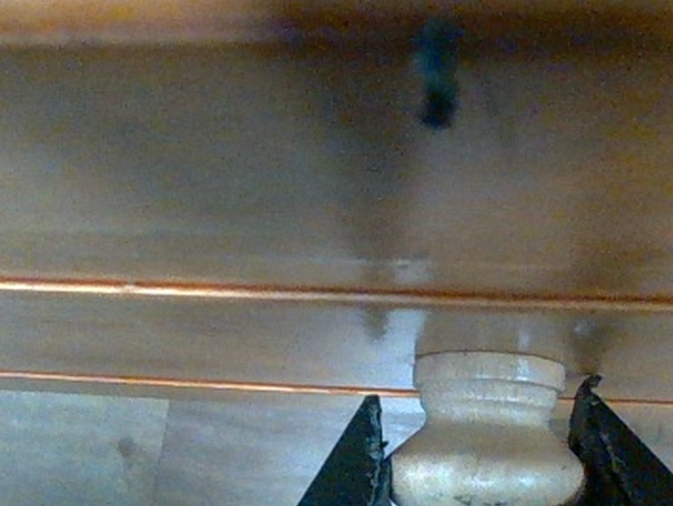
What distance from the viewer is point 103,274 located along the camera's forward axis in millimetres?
78

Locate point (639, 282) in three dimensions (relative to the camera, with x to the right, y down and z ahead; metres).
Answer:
(0.029, 0.003, 0.071)

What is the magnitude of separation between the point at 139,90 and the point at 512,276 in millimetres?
39

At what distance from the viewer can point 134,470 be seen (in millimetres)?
454

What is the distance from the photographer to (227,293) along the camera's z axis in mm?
82

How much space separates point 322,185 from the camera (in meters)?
0.060

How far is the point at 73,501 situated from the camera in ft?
1.513

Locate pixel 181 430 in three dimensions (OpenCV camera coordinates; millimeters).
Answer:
(-89, 104, 450)

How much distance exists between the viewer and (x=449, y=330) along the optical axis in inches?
3.47

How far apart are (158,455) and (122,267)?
400mm

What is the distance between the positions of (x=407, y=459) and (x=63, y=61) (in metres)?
0.055

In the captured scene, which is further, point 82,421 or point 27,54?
point 82,421

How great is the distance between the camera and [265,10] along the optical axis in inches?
1.74

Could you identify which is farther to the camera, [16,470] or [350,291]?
[16,470]

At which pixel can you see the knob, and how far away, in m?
(489, 459), 0.080 m

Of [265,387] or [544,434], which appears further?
[265,387]

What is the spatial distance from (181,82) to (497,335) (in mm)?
52

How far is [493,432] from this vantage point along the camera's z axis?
0.083 meters
